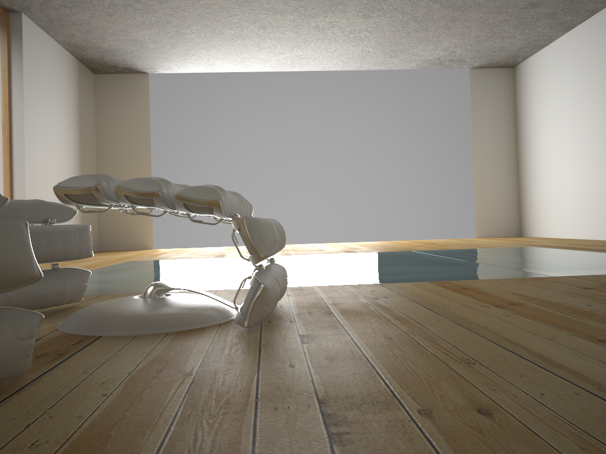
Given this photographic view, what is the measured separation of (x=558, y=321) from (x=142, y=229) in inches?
257

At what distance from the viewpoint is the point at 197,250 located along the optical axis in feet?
21.2

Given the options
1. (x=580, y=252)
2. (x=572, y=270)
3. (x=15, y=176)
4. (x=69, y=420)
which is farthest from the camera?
(x=15, y=176)

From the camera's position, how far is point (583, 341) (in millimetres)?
1142

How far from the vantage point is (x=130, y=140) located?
7.26m

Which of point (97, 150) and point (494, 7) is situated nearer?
point (494, 7)

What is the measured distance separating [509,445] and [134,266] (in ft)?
12.1

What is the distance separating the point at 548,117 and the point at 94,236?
6140 millimetres

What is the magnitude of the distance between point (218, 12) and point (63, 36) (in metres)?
1.88

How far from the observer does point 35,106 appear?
212 inches

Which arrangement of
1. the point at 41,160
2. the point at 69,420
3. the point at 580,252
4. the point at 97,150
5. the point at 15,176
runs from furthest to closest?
the point at 97,150
the point at 41,160
the point at 15,176
the point at 580,252
the point at 69,420

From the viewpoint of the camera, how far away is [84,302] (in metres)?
2.02

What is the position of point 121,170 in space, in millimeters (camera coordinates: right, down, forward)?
(-2503, -563, 7239)

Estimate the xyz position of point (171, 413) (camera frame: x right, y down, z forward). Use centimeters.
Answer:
(-20, 30, 78)

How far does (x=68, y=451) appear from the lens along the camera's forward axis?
0.65 meters

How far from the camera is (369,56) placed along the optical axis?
687 cm

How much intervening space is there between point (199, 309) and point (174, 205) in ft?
1.01

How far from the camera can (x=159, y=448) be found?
0.66 m

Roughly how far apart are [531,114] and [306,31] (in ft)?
11.1

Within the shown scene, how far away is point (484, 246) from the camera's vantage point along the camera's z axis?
5116mm

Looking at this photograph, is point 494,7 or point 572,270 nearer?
point 572,270

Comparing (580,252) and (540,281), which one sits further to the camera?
(580,252)

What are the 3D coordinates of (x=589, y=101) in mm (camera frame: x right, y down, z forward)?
(3188, -1223, 5832)
